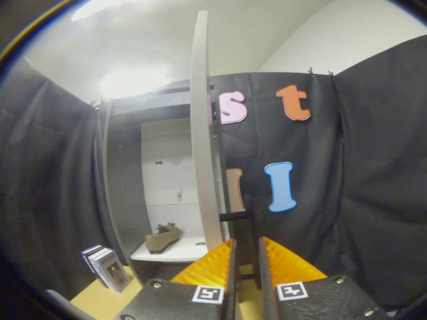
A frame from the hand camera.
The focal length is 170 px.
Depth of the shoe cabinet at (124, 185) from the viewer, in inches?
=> 22.3 in.
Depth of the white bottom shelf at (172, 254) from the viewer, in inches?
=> 19.5 in.
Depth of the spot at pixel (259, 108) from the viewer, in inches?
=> 35.8 in.
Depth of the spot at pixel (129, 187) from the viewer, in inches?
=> 23.7 in.
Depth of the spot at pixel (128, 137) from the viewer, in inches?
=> 25.1 in.
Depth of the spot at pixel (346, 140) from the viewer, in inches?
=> 29.4 in.
